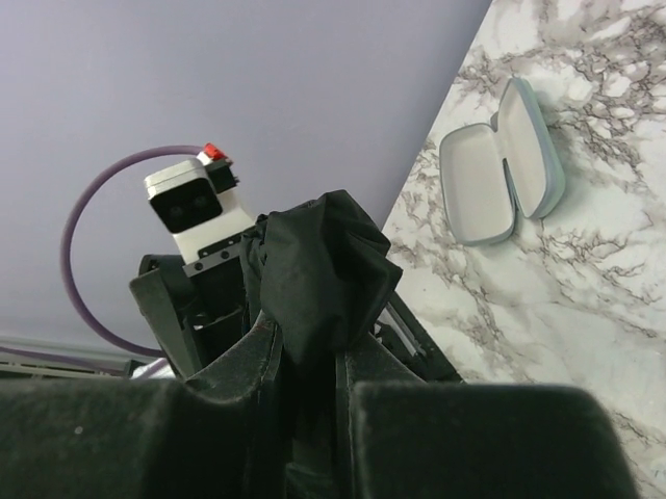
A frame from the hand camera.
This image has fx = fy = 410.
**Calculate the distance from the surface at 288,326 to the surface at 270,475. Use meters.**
About 0.041 metres.

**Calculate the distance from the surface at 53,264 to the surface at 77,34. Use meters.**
About 0.359 metres.

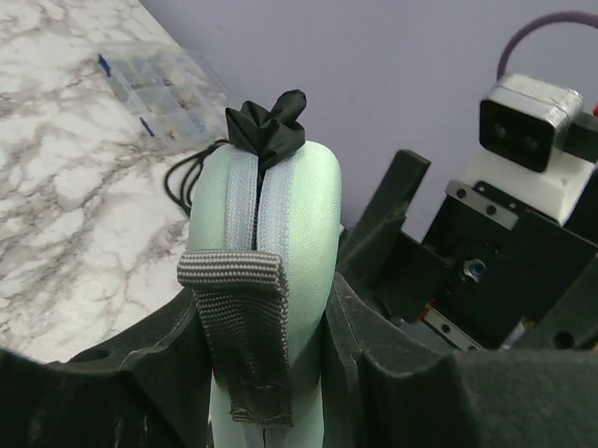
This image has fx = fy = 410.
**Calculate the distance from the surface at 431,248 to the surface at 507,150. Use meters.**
About 0.072 metres.

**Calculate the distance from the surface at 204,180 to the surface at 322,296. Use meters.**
About 0.046 metres.

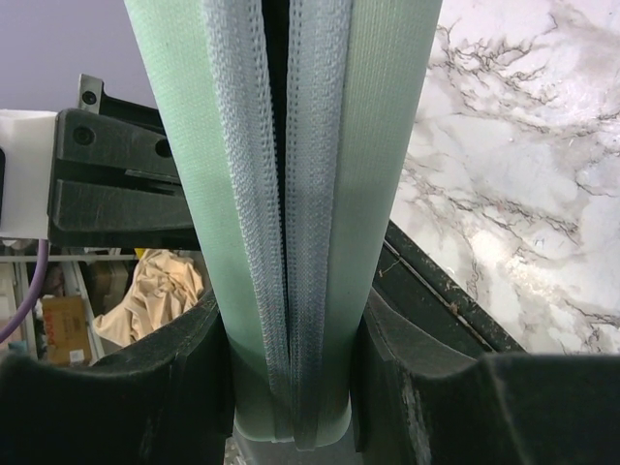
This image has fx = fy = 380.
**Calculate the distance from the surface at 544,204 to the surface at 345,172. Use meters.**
About 0.357 metres.

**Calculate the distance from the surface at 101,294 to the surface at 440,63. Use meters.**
About 2.559 metres.

